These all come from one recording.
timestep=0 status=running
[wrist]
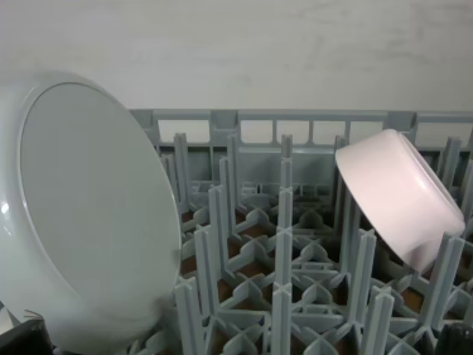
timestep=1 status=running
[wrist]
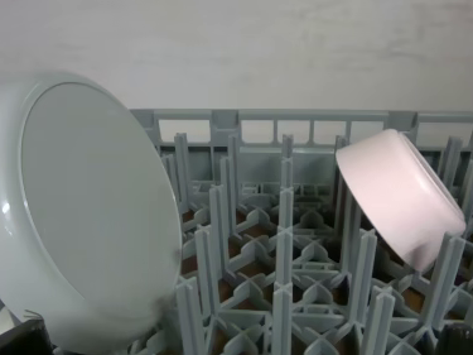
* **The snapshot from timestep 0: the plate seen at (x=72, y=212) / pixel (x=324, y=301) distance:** 199 millimetres
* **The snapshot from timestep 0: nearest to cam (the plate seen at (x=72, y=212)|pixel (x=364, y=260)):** the plate seen at (x=72, y=212)
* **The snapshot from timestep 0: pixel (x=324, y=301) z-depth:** 315 millimetres
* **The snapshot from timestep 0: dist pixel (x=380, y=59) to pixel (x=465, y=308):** 365 millimetres
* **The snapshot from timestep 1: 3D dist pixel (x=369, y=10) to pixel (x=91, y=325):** 495 millimetres
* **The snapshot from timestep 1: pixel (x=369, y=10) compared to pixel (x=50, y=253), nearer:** pixel (x=50, y=253)
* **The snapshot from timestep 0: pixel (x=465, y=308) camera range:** 298 millimetres
